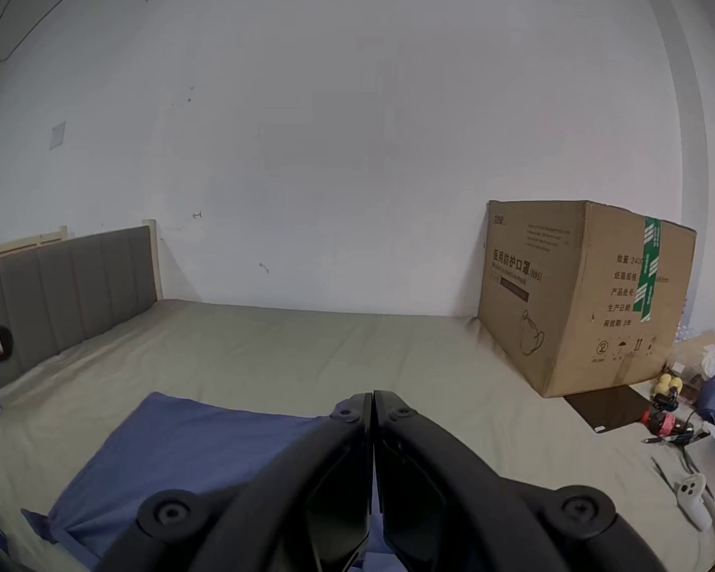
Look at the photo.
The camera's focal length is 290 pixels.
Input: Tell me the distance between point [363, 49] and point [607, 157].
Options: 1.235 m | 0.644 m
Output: 1.235 m
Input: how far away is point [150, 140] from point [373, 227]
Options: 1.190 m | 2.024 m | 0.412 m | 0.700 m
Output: 1.190 m
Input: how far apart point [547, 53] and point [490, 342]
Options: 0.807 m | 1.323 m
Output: 1.323 m
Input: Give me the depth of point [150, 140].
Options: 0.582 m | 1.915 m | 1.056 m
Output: 1.056 m
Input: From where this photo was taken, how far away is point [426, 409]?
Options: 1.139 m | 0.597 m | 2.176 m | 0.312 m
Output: 0.597 m
